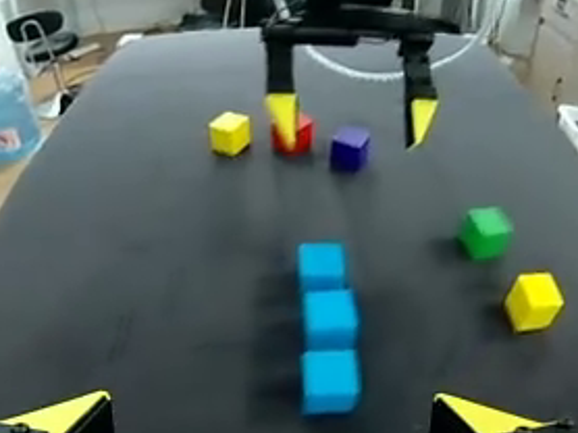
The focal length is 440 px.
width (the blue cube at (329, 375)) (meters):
0.03
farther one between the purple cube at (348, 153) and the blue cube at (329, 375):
purple cube
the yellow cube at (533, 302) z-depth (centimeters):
27
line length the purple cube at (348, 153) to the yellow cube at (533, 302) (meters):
0.22
